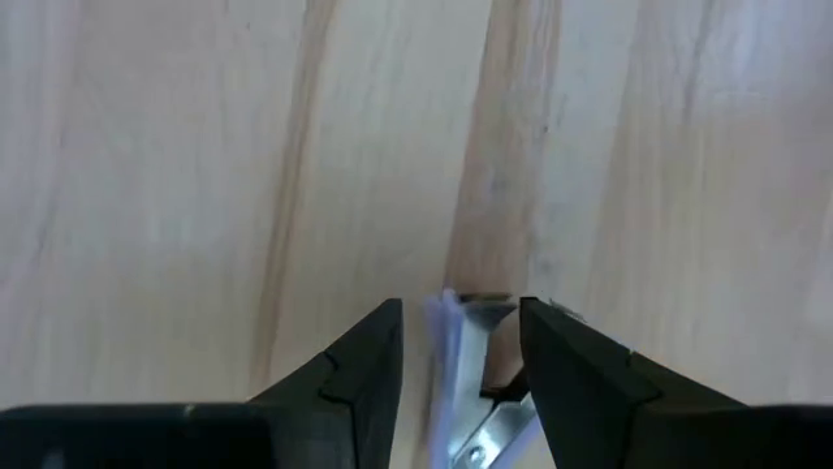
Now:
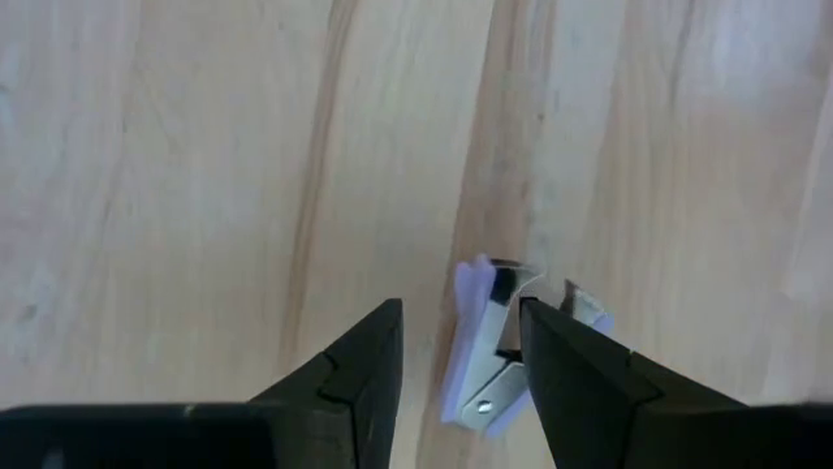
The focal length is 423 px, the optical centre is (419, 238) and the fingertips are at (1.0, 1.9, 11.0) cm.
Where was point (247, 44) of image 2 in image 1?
[209, 48]
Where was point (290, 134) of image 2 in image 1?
[260, 146]
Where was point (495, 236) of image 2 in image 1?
[492, 263]
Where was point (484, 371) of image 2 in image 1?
[472, 416]
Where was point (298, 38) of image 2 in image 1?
[269, 41]
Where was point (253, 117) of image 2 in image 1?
[215, 128]
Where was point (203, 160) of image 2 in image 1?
[156, 176]
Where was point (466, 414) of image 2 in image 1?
[458, 464]
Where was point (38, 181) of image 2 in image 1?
out of view
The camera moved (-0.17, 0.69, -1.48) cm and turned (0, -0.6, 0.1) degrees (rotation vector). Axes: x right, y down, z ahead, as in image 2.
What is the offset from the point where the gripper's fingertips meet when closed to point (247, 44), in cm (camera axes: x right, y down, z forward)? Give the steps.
In image 1: (209, 48)
Lens distortion: small
With the camera's turn undone = (209, 48) rotated by (0, 0.6, -0.1) degrees = (214, 49)
Parallax in x = 214 - 247 = -33 px
Pixels from centre = 214 - 419 = -205 px
Depth = (focal length · move right - pixels from centre · move ahead) / parallax = (423 · (-0.17) - (-205) · (-1.48)) / (-33) = (-71.91 - 303.4) / (-33) = -375.31 / (-33) = 11.4 cm
Right of the camera = (x - centre x) · depth / focal length = (247 - 419) · 11.4 / 423 = -4.6 cm
Down from the camera = (y - centre y) · depth / focal length = (44 - 238) · 11.4 / 423 = -5.2 cm
Offset = (right, down, depth) - fingertips = (-4.6, -5.2, 11.4) - (1.0, 1.9, 11.0) = (-5.6, -7.1, 0.4) cm
Would closing now pinch that exact spot? no
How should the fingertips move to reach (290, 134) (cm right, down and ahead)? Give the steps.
In image 1: (260, 146)
Lens distortion: small
With the camera's turn undone = (260, 146) rotated by (0, 0.6, -0.1) degrees = (265, 147)
Parallax in x = 265 - 290 = -25 px
Pixels from centre = 265 - 419 = -154 px
Depth = (focal length · move right - pixels from centre · move ahead) / parallax = (423 · (-0.17) - (-154) · (-1.48)) / (-25) = (-71.91 - 227.92) / (-25) = -299.83 / (-25) = 12.0 cm
Right of the camera = (x - centre x) · depth / focal length = (290 - 419) · 12.0 / 423 = -3.7 cm
Down from the camera = (y - centre y) · depth / focal length = (134 - 238) · 12.0 / 423 = -3.0 cm
Offset = (right, down, depth) - fingertips = (-3.7, -3.0, 12.0) - (1.0, 1.9, 11.0) = (-4.7, -4.9, 1.0) cm
Would closing now pinch that exact spot? no
